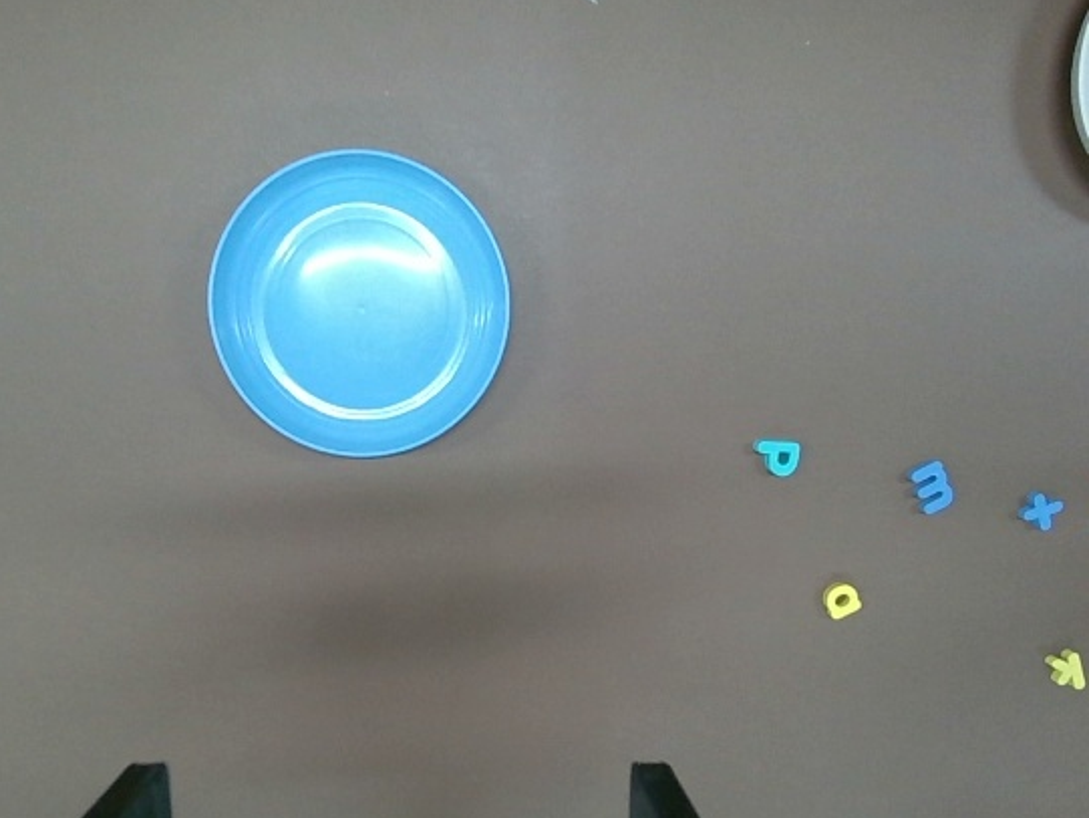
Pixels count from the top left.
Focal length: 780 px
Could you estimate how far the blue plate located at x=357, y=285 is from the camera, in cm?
52.9 centimetres

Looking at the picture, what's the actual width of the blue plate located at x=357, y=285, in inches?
7.7 inches

